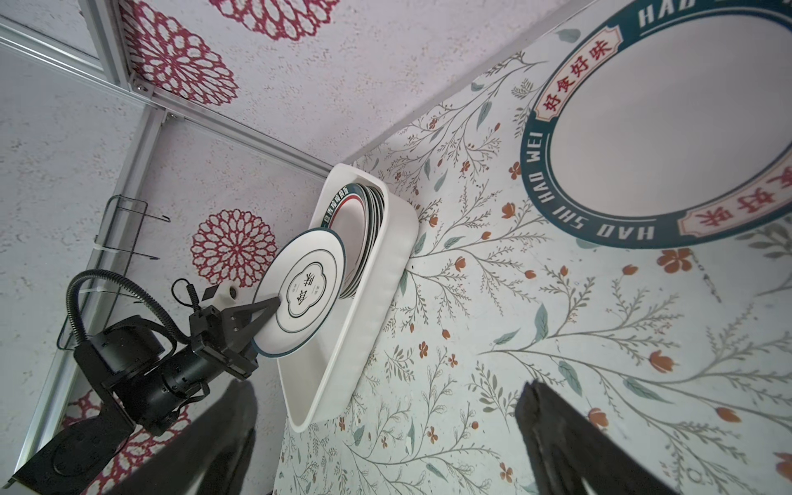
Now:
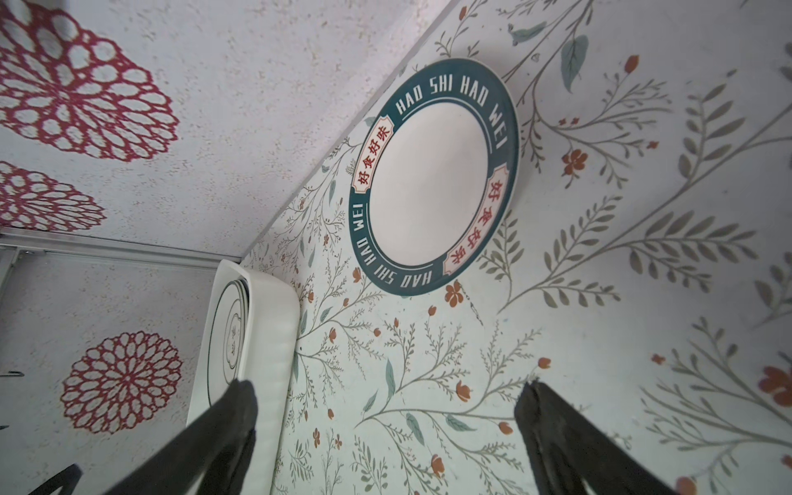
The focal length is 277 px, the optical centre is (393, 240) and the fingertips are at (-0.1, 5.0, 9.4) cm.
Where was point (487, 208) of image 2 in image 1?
out of view
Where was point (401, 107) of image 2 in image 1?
[646, 17]
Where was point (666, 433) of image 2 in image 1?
out of view
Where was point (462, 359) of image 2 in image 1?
[670, 330]
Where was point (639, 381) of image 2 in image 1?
out of view
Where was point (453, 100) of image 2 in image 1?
[759, 12]
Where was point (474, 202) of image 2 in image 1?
[767, 156]
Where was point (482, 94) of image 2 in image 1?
out of view
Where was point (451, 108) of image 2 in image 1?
[750, 24]
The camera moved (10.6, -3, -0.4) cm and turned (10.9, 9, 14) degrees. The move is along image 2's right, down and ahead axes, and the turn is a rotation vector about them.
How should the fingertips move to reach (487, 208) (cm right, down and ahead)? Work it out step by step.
Same point in image 1: out of view, so can't triangulate
Depth ≈ 18.0 cm
Right of the camera ≈ 6.1 cm
Down from the camera ≈ -1.9 cm
From the fingertips = (right, down, depth) - fingertips = (6.1, -1.9, 18.0) - (-0.1, 5.0, 9.4) = (6.2, -6.9, 8.6) cm
Between the fingers? no
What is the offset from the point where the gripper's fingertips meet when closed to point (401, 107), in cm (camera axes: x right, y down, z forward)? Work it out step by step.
Same point in image 1: (646, 17)
Lens distortion: small
Corrected for the turn = (646, 17) rotated by (-10.9, -9, -14) degrees = (511, 72)
Parallax in x = 511 - 401 = 110 px
Pixels from centre = 511 - 393 = 118 px
Depth = (focal length · move right - pixels from centre · move ahead) / parallax = (277 · 10.6 - 118 · (-0.4)) / 110 = (2936.2 - (-47.2)) / 110 = 2983.4 / 110 = 27.1 cm
Right of the camera ≈ 0.7 cm
Down from the camera ≈ -12.2 cm
From the fingertips = (right, down, depth) - fingertips = (0.7, -12.2, 27.1) - (-0.1, 5.0, 9.4) = (0.8, -17.2, 17.7) cm
Between the fingers? no
